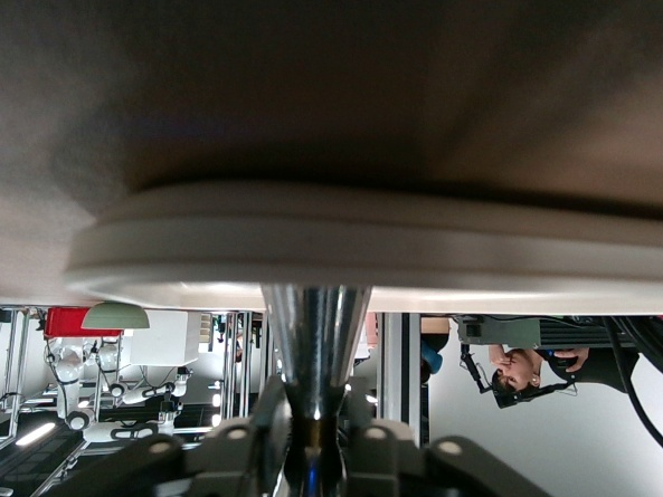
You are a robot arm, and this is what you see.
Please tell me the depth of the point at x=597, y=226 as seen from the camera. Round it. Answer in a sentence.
The camera is 6 cm from the point at x=597, y=226.

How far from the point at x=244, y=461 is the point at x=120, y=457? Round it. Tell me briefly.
About 3 cm.

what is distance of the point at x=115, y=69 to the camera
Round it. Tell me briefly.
Depth: 4 cm.

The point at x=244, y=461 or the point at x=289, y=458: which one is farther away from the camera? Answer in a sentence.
My answer is the point at x=289, y=458.

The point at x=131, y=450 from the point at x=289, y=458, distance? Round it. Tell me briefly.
Roughly 4 cm.

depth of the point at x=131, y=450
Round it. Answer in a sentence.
I'd say 11 cm.

